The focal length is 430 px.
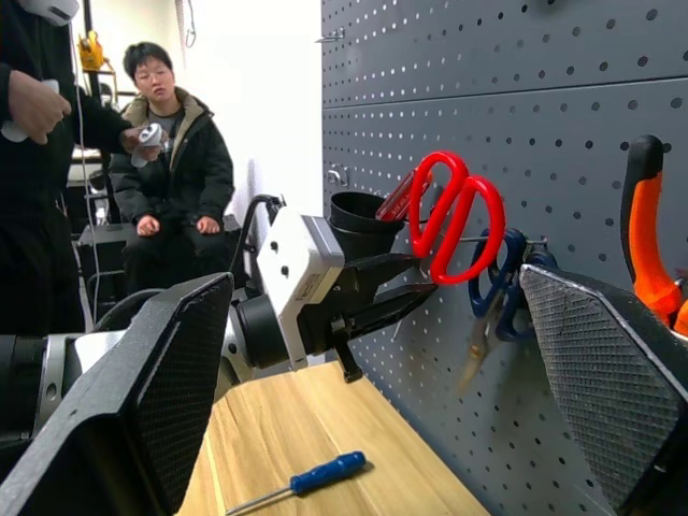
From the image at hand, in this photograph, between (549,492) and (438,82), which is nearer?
(549,492)

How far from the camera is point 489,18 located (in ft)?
1.117

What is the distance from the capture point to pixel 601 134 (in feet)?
0.877

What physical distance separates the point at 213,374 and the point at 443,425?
0.460m

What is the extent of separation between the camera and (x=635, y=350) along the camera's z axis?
0.066 m

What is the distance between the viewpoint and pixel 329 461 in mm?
465

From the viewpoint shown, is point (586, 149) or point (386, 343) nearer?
point (586, 149)

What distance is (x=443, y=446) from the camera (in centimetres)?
49.1

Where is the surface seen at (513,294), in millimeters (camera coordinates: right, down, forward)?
(124, 28, 297)

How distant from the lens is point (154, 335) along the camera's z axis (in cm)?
6.9

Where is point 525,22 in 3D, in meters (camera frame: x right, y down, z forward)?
(0.138, -0.172, 0.310)

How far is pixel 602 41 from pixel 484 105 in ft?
0.344

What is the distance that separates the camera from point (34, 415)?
0.717 ft

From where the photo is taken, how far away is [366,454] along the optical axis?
495 mm

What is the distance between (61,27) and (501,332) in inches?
43.34

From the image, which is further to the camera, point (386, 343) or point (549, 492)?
point (386, 343)

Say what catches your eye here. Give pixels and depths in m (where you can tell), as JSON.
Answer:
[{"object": "person", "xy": [172, 183]}, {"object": "blue-handled screwdriver", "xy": [312, 478], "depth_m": 0.446}]

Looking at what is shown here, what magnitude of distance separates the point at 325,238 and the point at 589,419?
16.8 centimetres
